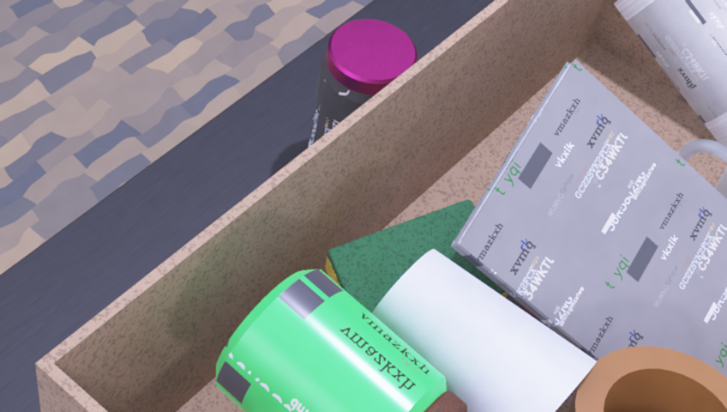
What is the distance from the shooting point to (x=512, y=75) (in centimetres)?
95.9

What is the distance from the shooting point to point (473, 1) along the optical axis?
110.3 cm

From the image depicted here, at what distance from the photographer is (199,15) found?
201.9 centimetres

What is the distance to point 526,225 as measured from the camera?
29.98 inches

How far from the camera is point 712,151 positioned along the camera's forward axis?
36.60 inches

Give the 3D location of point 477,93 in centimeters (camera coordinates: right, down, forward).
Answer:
(8.2, -8.0, 91.8)

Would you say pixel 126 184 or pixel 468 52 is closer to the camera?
pixel 468 52

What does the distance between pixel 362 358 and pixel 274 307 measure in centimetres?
5.2

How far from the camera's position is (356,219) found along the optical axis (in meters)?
0.872

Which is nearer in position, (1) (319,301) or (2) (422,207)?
(1) (319,301)

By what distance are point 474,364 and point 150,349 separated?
183mm

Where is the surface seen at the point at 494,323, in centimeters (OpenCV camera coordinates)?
(7.2, 6.4, 70.4)

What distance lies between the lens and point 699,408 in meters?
0.732

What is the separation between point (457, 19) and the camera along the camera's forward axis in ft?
3.563

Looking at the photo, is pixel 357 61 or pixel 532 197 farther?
pixel 357 61

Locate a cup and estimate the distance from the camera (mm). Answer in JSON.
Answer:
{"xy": [481, 340], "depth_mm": 698}

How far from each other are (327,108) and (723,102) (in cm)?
27.2

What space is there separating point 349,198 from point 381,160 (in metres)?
0.034
